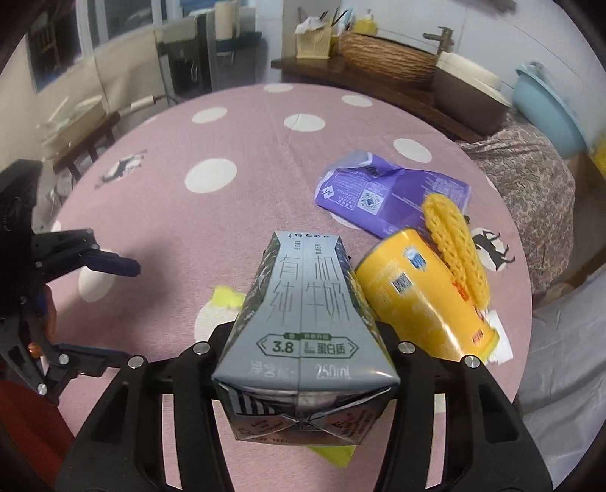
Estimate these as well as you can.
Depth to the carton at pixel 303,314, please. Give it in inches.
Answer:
About 3in.
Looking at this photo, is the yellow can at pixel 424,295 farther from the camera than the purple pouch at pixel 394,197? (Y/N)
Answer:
N
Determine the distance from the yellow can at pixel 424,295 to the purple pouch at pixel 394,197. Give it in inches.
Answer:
About 5in.
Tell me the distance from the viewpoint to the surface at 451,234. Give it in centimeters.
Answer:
It's roughly 15cm from the lens.
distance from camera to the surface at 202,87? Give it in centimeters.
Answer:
Estimated at 73cm.
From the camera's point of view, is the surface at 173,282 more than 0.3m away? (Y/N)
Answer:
N
